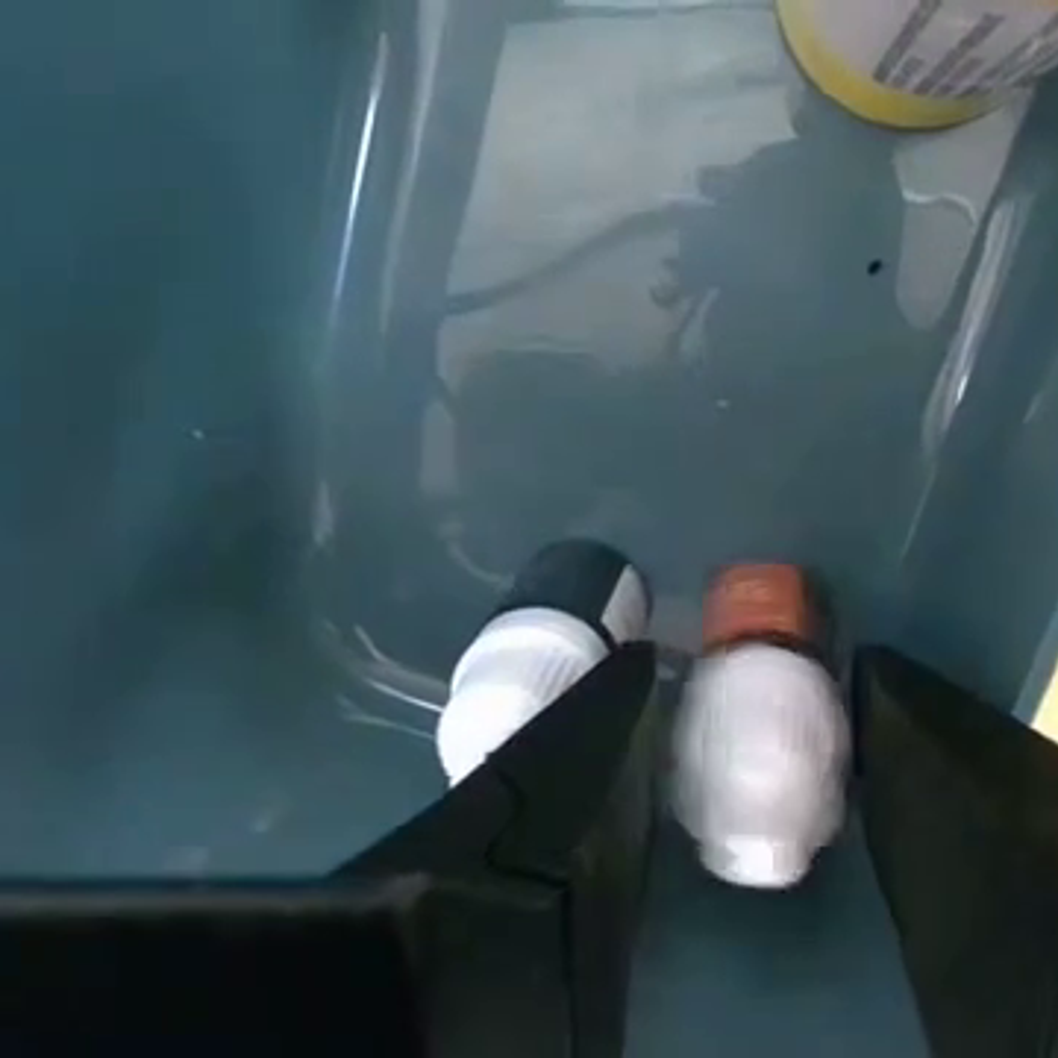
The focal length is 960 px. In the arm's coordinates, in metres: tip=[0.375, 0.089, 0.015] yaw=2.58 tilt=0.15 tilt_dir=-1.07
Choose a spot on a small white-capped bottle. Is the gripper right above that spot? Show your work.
Small white-capped bottle: pixel (762, 750)
Where the gripper would land: (767, 689)
Gap right in the picture ≈ 0.001 m
Gap up in the picture ≈ 0.003 m
Picture right, in the arm's axes = (cos(yaw), sin(yaw)) = (cos(2.58), sin(2.58)) = (-0.846, 0.533)
Picture up, in the arm's axes = (-sin(yaw), cos(yaw)) = (-0.533, -0.846)
Move = gap right * picture right + gap up * picture up = 0.001 * (-0.846, 0.533) + 0.003 * (-0.533, -0.846) = (-0.002, -0.002) m
New position = tip + move = (0.375, 0.089) + (-0.002, -0.002) = (0.373, 0.087) m
Length of the move = sqrt((-0.002)^2 + (-0.002)^2) = 0.003 m
Lined up (within 0.02 m)? 0.003 < 0.02, so yes
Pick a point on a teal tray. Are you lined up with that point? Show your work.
Teal tray: pixel (95, 439)
Where the gripper would land: (767, 689)
Gap right in the picture ≈ -0.069 m
Gap up in the picture ≈ 0.030 m
Picture right, in the arm's axes = (cos(yaw), sin(yaw)) = (cos(2.58), sin(2.58)) = (-0.846, 0.533)
Picture up, in the arm's axes = (-sin(yaw), cos(yaw)) = (-0.533, -0.846)
Move = gap right * picture right + gap up * picture up = -0.069 * (-0.846, 0.533) + 0.030 * (-0.533, -0.846) = (0.042, -0.062) m
New position = tip + move = (0.375, 0.089) + (0.042, -0.062) = (0.417, 0.027) m
Length of the move = sqrt(0.042^2 + (-0.062)^2) = 0.075 m
Lined up (within 0.02 m)? 0.075 >= 0.02, so no
